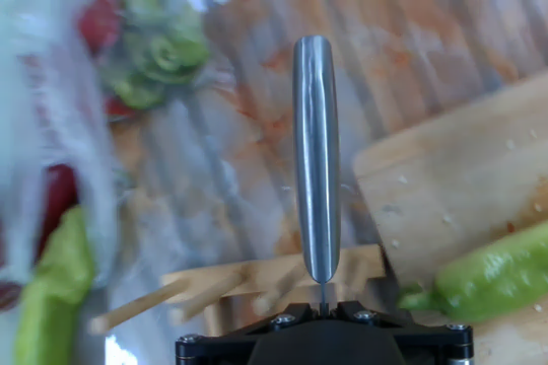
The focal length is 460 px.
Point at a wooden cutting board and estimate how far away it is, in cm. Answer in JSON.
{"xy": [490, 168], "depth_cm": 29.1}
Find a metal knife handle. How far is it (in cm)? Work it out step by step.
Location: (315, 86)
Opposite edges: (295, 159), (338, 158)
Span in the image = sqrt((338 - 295)^2 + (159 - 158)^2) = 43 px
Physical span ≈ 1.5 cm
Depth = focal length * physical span / span in the image = 460 * 1.5 / 43 = 16.0 cm
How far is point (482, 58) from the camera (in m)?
0.307
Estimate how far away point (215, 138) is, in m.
0.338
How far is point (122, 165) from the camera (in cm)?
34.9
